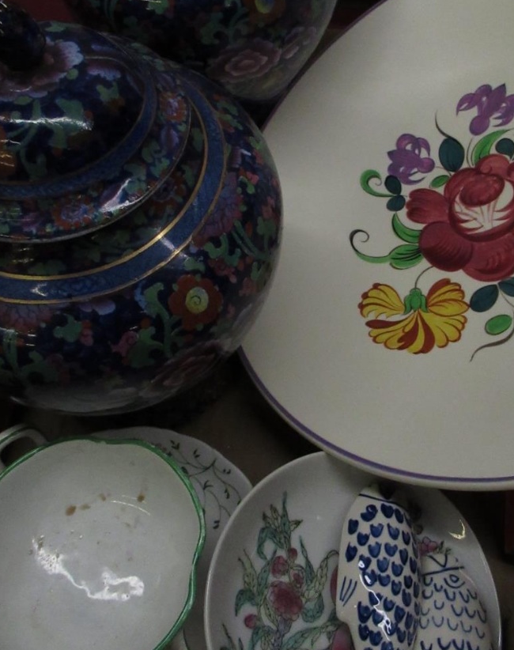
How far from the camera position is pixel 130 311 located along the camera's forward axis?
0.46 meters

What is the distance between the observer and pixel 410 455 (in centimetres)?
57

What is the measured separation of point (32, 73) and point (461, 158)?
0.42 metres

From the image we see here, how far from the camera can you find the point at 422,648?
543 mm

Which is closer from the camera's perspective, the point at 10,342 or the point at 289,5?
the point at 10,342

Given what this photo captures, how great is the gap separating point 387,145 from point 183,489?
35 centimetres

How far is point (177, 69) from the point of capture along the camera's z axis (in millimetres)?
517

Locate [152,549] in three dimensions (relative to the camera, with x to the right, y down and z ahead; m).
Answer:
(-0.08, 0.16, 0.63)

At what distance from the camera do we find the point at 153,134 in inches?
17.4

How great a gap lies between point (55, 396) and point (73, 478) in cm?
18

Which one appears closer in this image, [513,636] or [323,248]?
[513,636]

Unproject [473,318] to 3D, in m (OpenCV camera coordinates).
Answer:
(0.17, -0.01, 0.64)

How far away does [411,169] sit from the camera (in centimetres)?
73

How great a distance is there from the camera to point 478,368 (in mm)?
612

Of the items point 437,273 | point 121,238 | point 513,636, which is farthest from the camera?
point 437,273

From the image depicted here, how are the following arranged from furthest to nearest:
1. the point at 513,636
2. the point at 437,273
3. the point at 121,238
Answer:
the point at 437,273
the point at 513,636
the point at 121,238

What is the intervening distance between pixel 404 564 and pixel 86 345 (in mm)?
258

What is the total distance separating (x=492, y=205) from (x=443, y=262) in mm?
67

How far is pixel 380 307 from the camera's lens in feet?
2.19

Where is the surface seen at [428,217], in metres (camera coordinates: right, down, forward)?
(0.15, -0.09, 0.70)

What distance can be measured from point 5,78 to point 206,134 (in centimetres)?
12

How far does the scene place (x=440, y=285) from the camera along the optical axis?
0.66m

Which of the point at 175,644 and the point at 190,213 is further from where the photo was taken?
the point at 175,644
